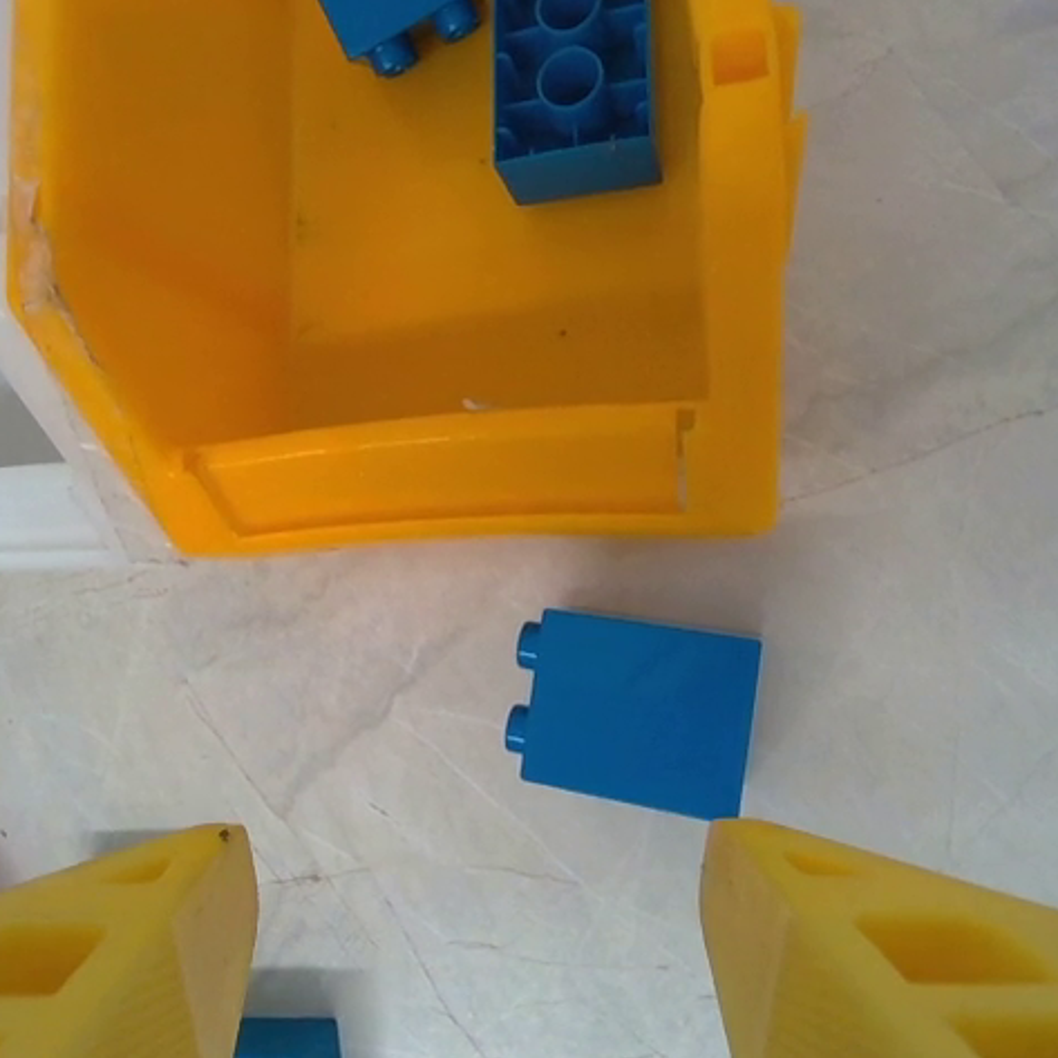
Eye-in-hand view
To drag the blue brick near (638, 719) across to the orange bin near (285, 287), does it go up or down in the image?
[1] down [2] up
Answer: [2] up
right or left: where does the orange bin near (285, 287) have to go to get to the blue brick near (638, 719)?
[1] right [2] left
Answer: [1] right
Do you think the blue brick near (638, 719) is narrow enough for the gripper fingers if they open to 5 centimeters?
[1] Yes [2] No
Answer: [1] Yes
